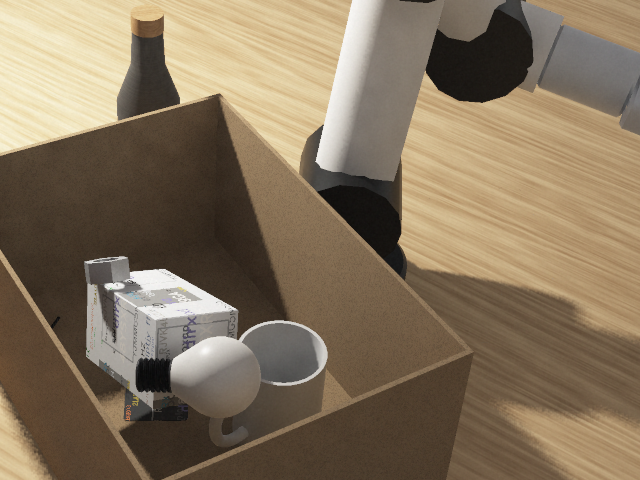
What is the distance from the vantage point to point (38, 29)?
150.8cm

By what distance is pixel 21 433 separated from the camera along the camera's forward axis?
3.312 feet

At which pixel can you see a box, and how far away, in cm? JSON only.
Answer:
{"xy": [151, 325], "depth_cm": 90.0}

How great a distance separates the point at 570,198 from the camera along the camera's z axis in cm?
132.0

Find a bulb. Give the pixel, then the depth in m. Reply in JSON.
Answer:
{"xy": [205, 376], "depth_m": 0.857}

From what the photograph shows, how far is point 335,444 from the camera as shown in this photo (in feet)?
2.792

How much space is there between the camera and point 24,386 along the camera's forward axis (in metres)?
0.979

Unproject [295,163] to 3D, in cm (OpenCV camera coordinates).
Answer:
(-2.7, -8.4, 133.2)

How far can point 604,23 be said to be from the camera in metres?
1.630

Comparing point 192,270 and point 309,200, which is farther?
point 192,270

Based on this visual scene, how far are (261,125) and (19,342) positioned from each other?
51.2cm

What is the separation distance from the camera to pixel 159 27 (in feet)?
3.606

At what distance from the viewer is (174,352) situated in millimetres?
908

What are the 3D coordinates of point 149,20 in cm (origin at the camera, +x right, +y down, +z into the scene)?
(-15.3, -19.7, 108.9)

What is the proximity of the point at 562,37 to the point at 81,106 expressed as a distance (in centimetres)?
58.2

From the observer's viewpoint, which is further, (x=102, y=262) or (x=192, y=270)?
(x=192, y=270)

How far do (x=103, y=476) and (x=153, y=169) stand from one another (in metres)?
0.357

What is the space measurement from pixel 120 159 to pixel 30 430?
253mm

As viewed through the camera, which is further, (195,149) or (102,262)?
(195,149)
